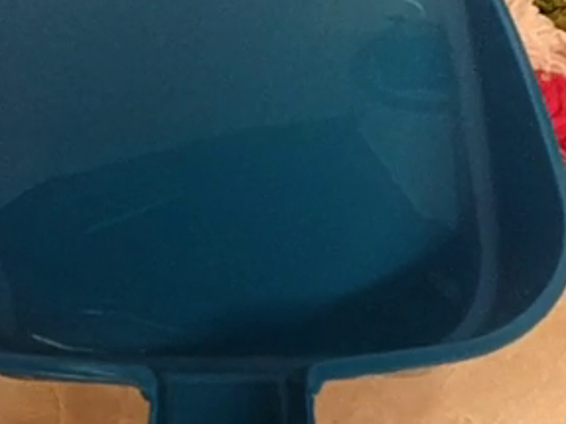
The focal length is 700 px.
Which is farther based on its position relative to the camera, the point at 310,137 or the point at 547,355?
the point at 547,355

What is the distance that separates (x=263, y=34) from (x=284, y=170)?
29 mm

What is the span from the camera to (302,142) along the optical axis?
127mm

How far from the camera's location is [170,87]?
12.7cm

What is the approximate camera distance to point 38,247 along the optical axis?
0.113 m

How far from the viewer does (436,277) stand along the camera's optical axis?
0.121 m

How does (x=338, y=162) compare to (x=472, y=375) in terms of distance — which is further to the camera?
(x=472, y=375)

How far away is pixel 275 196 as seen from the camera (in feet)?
0.403

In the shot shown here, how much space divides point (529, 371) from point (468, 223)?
0.126 metres

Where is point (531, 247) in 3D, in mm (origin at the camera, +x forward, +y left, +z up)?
(113, -42, -5)

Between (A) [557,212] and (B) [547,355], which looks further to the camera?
(B) [547,355]

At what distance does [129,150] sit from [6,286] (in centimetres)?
3.2

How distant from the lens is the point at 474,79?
0.138m

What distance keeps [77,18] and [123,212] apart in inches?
1.64

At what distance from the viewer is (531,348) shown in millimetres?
230

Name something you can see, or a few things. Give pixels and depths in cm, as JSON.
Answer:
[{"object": "blue dustpan", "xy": [219, 152], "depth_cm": 12.4}]

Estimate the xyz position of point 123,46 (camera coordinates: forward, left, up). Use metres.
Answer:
(0.128, 0.030, 0.032)

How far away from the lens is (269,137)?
0.415ft
